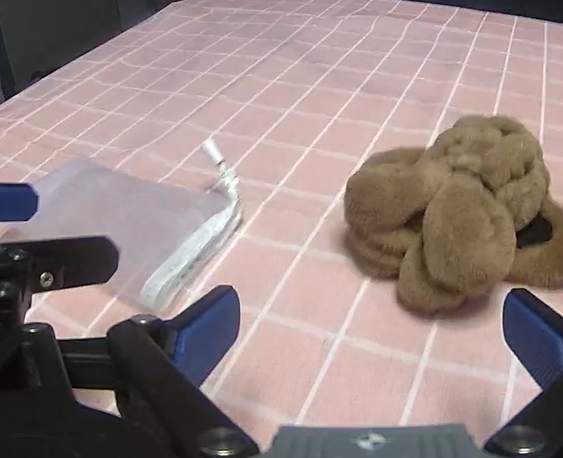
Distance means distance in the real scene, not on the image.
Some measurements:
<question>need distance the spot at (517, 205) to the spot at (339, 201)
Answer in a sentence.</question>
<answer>The real-world distance between the spot at (517, 205) and the spot at (339, 201) is approximately 105 millimetres.</answer>
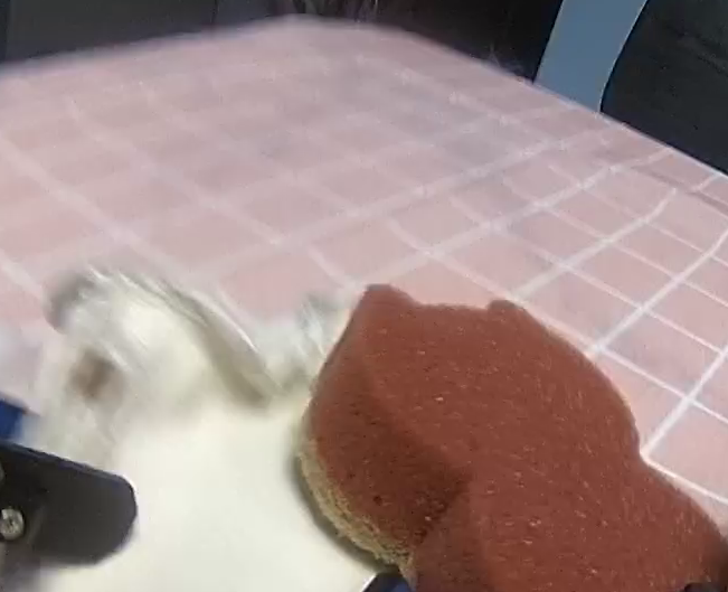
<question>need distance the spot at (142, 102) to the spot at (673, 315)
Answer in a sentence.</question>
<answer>The real-world distance between the spot at (142, 102) and the spot at (673, 315) is approximately 275 millimetres.</answer>
